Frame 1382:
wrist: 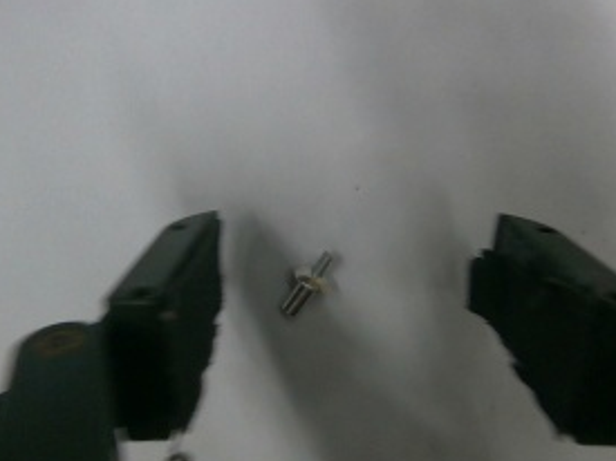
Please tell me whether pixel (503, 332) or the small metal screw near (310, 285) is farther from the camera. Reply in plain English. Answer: Measured from the camera, the farther of pixel (503, 332) and the small metal screw near (310, 285) is the small metal screw near (310, 285).
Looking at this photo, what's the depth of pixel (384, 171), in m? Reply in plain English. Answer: Looking through the camera, pixel (384, 171) is about 0.113 m away.
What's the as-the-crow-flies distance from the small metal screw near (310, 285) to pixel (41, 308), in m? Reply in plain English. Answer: The distance separating the small metal screw near (310, 285) and pixel (41, 308) is roughly 0.065 m.
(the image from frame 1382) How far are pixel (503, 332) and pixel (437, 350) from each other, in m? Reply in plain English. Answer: Going straight from pixel (503, 332) to pixel (437, 350) covers 0.034 m.
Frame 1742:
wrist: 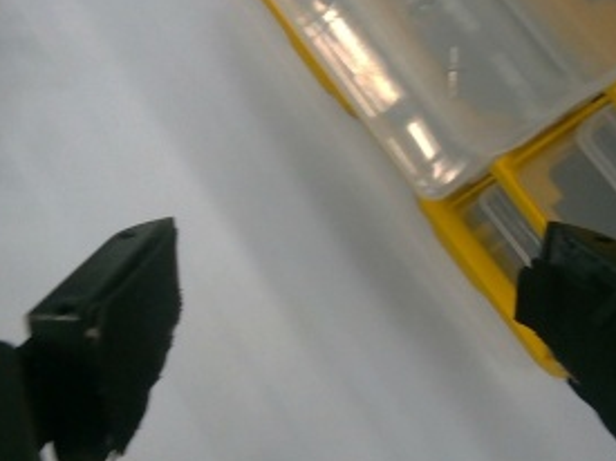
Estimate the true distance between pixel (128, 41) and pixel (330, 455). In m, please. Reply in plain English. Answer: Taking depth into account, pixel (128, 41) and pixel (330, 455) are 0.351 m apart.
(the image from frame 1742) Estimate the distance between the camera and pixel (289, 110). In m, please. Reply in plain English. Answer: Looking through the camera, pixel (289, 110) is about 0.384 m away.
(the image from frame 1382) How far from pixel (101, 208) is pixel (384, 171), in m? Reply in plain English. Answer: distance from pixel (384, 171) to pixel (101, 208) is roughly 0.067 m
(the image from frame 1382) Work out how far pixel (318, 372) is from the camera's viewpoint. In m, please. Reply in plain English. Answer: The camera depth at pixel (318, 372) is 0.119 m.
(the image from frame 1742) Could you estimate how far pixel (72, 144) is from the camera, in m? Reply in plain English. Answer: Pixel (72, 144) appears at a camera distance of 0.369 m.
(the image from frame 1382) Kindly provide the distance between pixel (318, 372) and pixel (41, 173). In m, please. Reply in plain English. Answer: The actual distance between pixel (318, 372) and pixel (41, 173) is close to 0.081 m.
